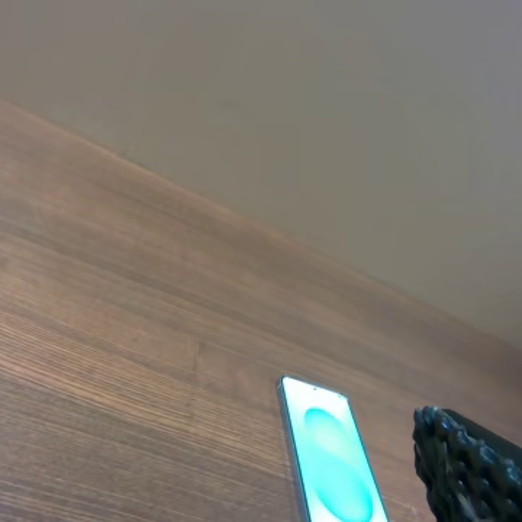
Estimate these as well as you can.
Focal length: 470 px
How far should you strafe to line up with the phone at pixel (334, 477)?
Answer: Right 90 millimetres
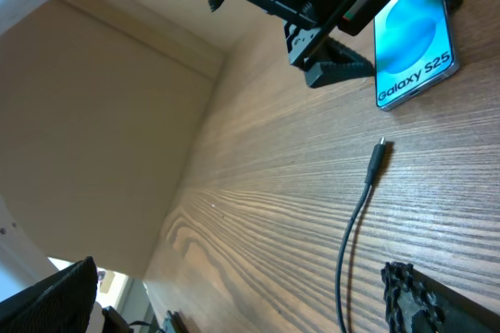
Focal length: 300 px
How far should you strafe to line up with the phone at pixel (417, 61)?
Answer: Right 141 millimetres
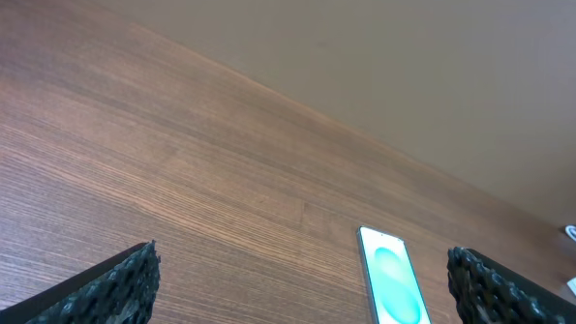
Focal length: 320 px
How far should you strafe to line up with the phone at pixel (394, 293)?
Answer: Right 89 millimetres
